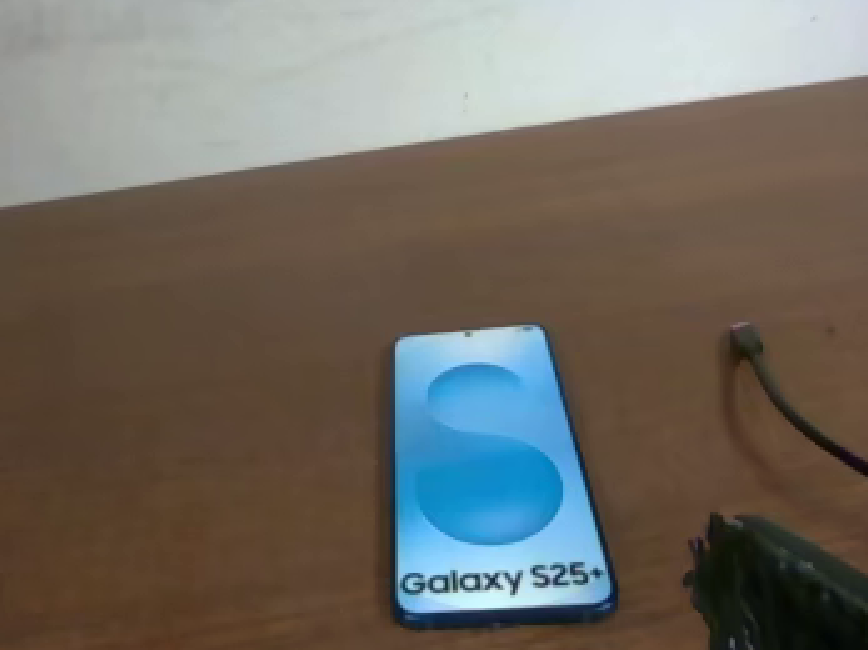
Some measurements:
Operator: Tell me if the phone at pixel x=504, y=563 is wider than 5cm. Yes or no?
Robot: Yes
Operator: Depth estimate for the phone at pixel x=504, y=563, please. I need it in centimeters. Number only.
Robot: 28.6
